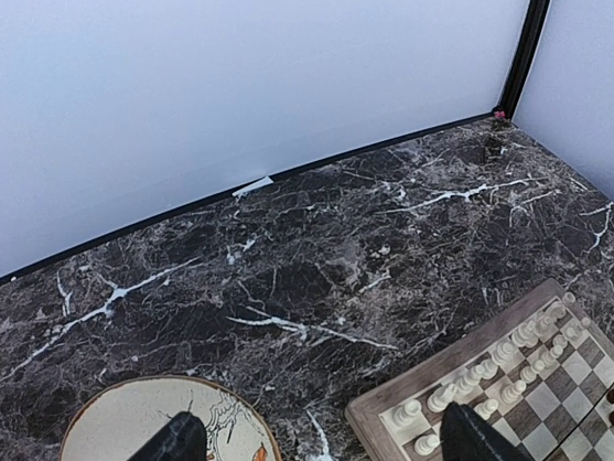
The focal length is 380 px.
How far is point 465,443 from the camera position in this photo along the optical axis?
73 mm

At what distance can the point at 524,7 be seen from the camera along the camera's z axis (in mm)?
562

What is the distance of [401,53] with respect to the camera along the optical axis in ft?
1.69

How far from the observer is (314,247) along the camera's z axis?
43.8 centimetres

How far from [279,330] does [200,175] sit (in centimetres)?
24.2

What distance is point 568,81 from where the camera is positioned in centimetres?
58.5

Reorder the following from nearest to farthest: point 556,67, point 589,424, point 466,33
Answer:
1. point 589,424
2. point 466,33
3. point 556,67

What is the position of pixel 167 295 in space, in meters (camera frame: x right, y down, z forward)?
(-0.151, 0.069, 0.387)

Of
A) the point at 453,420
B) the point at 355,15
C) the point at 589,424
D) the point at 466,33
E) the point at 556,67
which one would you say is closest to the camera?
the point at 453,420

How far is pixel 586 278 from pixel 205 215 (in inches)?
20.26

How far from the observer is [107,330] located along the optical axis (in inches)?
13.87

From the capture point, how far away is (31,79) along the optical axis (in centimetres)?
29.5

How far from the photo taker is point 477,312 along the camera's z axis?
0.38 meters

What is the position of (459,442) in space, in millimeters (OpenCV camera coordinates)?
(37, 52, 77)

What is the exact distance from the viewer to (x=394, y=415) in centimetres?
28.2

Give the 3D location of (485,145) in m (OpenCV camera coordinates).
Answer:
(0.316, -0.152, 0.609)

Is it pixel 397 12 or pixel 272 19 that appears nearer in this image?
pixel 272 19

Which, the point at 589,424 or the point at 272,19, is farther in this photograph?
the point at 272,19

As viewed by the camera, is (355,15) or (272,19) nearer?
(272,19)

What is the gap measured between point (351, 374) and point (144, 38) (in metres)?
0.39

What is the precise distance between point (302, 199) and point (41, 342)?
368mm

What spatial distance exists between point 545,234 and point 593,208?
0.503ft

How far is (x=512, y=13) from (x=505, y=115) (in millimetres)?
237
